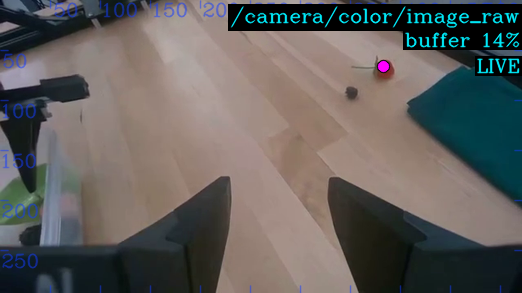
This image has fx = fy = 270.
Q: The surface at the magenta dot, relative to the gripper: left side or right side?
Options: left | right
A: right
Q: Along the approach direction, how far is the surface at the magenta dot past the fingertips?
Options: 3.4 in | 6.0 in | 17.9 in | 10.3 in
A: 10.3 in
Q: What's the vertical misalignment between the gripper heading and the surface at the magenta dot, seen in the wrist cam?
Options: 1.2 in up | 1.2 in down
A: 1.2 in up
